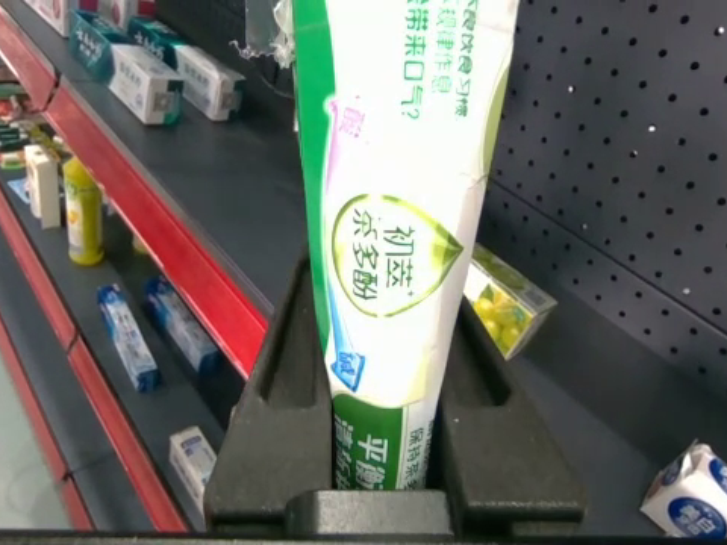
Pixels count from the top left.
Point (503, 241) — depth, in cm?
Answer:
53.6 centimetres from the camera.
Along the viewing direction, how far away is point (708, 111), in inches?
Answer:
Somewhere near 15.0 inches.
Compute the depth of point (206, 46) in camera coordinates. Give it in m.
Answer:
Somewhere near 0.735 metres.
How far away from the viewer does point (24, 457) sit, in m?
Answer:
Close to 1.067 metres.
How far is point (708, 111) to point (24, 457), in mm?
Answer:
About 1348 millimetres.
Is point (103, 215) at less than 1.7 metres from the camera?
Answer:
Yes
